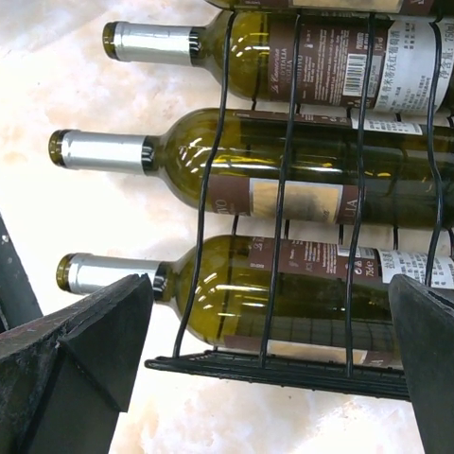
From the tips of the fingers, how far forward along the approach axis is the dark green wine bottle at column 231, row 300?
around 4.8 centimetres
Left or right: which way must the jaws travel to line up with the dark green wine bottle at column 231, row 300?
left
